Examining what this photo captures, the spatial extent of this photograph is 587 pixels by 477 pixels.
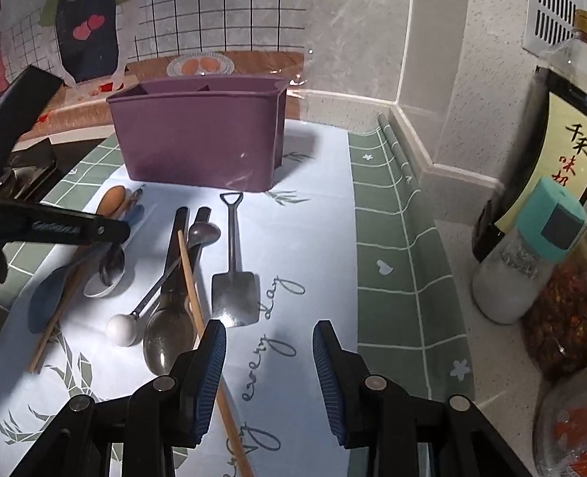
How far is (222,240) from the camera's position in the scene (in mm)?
244

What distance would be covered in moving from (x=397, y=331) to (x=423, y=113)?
246 mm

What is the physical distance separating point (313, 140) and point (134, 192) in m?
0.25

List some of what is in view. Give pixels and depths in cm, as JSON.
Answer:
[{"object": "pale mat", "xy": [309, 235], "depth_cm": 25.4}, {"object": "shovel-shaped spoon", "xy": [235, 272], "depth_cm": 21.6}, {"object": "desk", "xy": [394, 235], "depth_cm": 25.9}, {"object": "small white-headed scoop", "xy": [123, 329], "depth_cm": 16.2}, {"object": "bamboo chopstick", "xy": [227, 413], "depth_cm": 14.0}, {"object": "large metal spoon", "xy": [170, 333], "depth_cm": 17.4}]

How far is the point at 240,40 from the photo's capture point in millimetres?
359

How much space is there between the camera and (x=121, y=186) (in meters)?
0.28

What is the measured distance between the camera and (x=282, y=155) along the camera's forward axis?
1.177ft

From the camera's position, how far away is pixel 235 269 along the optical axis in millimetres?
220

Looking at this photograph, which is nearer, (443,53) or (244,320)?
(244,320)

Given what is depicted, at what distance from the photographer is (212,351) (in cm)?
9.3

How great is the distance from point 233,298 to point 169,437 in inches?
5.64

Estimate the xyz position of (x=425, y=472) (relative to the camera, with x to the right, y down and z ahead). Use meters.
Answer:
(0.083, 0.136, 0.116)

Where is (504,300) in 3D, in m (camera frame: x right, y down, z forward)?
(0.170, 0.046, 0.183)

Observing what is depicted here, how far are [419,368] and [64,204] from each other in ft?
1.30

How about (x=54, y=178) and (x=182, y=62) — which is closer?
(x=54, y=178)

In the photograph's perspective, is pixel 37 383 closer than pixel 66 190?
Yes

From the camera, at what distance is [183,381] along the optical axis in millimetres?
76

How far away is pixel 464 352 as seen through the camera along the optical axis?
6.14 inches
